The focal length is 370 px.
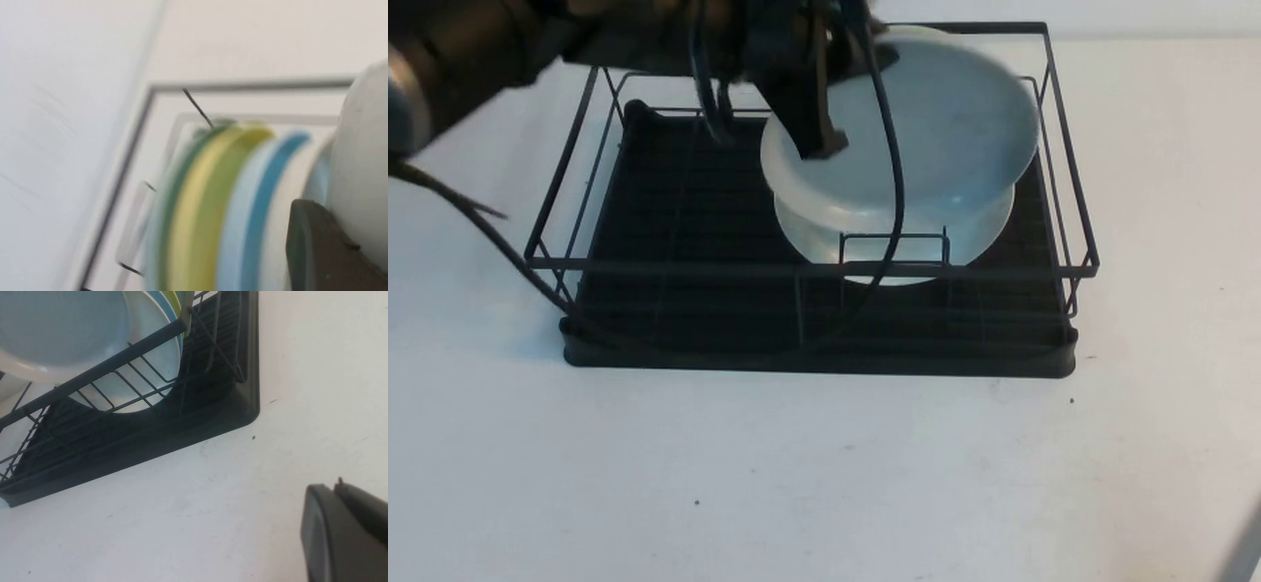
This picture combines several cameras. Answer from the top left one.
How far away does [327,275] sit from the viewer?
0.07 metres

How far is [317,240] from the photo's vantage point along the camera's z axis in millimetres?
88

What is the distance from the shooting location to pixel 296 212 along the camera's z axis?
0.11 m

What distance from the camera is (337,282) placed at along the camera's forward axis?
7.1 cm

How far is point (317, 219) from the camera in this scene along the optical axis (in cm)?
9.9

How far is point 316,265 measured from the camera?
78mm

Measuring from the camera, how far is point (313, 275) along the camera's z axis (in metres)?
0.07

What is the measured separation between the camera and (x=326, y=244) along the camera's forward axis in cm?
8.6
